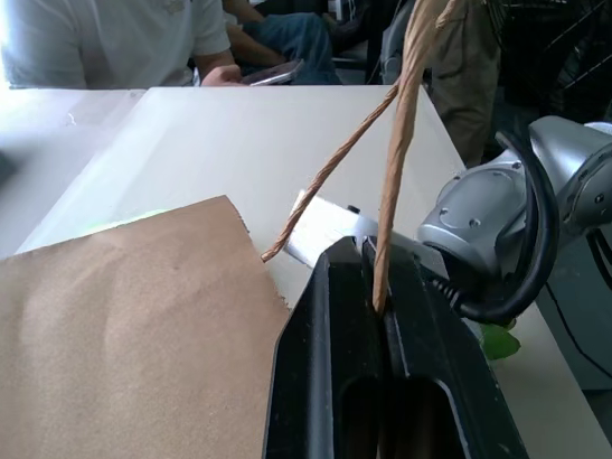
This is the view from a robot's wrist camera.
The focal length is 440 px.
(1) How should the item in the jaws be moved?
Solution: Lift the twisted cord slowly and steadily so the paper attached to it doesn't tear.
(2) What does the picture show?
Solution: Black gripper jaws pinch a twisted brown cord beside a sheet of brown paper on a white table, with a silver robot arm at the right and people in the background.
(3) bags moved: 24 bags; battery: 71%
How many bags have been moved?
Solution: 24 bags
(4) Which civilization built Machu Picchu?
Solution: The Inca built Machu Picchu in the 15th century.
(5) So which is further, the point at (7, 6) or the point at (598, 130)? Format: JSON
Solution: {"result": "point at (7, 6)"}
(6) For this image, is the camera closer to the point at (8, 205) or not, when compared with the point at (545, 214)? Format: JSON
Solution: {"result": false}
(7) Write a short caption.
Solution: A robot gripper holds a twisted brown cord above a white table.
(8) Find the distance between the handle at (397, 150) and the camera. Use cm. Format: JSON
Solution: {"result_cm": 6.8}
